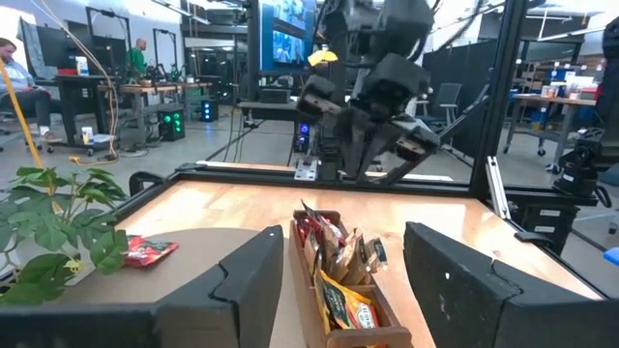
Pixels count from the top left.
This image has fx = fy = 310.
For pointing straight at the wooden organizer seen at (390, 334), is the needed shift up or down in the camera frame?
Down
find the forward offset of the wooden organizer seen at (390, 334) from the fingertips along the approach axis
Round it.
0.10 m
What's the lateral misalignment of the red tea packet seen at (147, 250) relative to the jaws? Round it.
0.25 m left
What distance along the pointing axis separates the jaws from the red tea packet seen at (147, 250)? Round it.
0.29 m
Is the wooden organizer seen at (390, 334) sitting left or right of the fingertips?
Right
